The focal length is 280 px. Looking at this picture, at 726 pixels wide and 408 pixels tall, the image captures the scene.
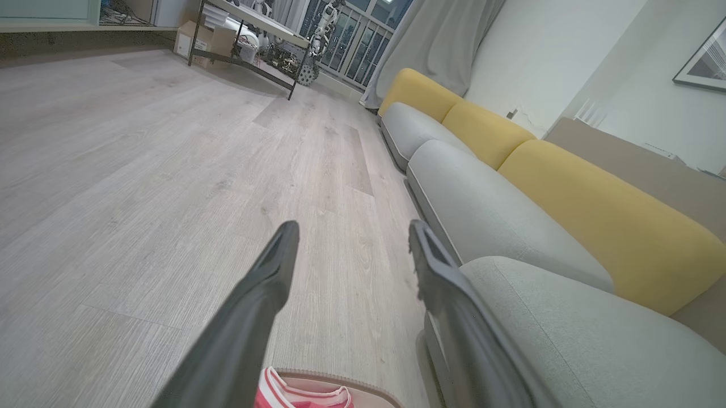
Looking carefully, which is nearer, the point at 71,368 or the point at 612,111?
the point at 71,368

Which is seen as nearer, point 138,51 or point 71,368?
point 71,368

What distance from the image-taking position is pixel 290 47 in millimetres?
2953

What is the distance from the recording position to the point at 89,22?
112.2 cm

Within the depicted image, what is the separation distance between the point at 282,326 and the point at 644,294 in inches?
51.59

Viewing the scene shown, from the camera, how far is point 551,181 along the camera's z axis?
152.5cm

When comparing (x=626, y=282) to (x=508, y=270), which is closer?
(x=508, y=270)

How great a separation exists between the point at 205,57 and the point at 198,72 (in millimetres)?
177

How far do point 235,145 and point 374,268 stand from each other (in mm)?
809

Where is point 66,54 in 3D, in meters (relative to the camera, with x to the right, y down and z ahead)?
(-1.352, -0.646, 1.196)

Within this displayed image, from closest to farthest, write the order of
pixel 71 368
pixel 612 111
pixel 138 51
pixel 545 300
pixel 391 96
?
pixel 71 368 < pixel 545 300 < pixel 138 51 < pixel 612 111 < pixel 391 96

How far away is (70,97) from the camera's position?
3.166 feet

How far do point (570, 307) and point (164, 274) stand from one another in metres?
0.87

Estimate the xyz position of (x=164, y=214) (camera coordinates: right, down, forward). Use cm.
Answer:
(-53.4, 5.5, 74.5)

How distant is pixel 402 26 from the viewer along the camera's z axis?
10.573ft

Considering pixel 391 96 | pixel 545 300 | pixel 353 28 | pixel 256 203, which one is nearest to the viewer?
pixel 545 300

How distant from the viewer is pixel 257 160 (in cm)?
120.8

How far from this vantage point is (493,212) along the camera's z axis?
105.4cm

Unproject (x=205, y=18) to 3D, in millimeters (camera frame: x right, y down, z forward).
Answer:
(-1020, -1159, 1786)

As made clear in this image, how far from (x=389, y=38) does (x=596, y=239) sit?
323.8 cm

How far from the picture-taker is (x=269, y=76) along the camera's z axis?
217.2 centimetres

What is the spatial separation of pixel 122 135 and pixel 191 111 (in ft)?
1.36

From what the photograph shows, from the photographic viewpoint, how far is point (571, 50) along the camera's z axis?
2129 millimetres
